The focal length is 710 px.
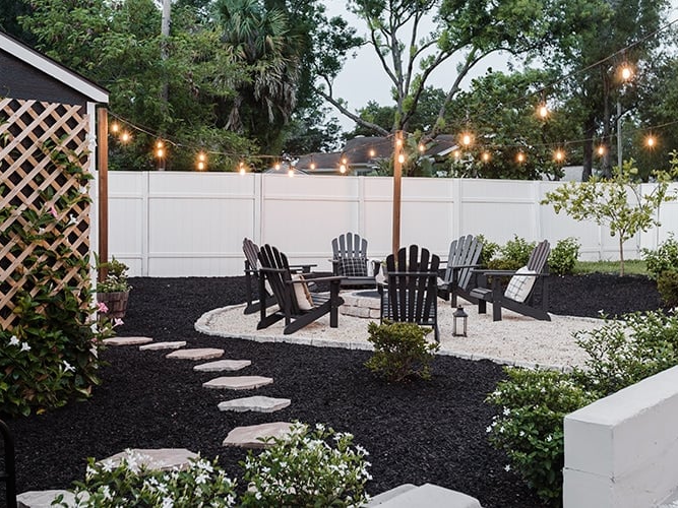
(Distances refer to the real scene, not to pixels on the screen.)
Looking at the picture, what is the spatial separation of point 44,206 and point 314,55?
723 inches

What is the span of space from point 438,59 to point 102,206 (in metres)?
14.1

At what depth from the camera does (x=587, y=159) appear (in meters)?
25.4

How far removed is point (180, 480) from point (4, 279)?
2259mm

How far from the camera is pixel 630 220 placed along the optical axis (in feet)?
34.9

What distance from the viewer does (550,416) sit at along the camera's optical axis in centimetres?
272

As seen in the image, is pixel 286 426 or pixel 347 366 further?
pixel 347 366

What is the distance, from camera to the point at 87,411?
3.84m

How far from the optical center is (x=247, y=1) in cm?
1616

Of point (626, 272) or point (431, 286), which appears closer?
point (431, 286)

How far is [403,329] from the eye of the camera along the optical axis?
4.41 metres

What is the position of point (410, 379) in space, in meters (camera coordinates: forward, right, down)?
(4.59, 0.46, 0.81)

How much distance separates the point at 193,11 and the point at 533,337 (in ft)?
50.3

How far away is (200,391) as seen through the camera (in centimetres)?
430

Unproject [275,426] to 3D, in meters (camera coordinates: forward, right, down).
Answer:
(3.46, -0.31, 0.84)

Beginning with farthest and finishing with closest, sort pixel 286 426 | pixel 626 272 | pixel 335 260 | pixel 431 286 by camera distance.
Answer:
pixel 626 272, pixel 335 260, pixel 431 286, pixel 286 426

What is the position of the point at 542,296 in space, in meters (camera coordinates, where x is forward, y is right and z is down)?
(7.63, 2.19, 0.46)

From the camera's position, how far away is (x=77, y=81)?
13.5 feet

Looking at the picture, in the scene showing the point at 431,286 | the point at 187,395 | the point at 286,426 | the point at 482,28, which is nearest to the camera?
the point at 286,426

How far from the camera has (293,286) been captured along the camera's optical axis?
665 centimetres

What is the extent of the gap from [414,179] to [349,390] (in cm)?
875

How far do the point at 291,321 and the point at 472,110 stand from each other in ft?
42.8

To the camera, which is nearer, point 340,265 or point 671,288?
point 671,288
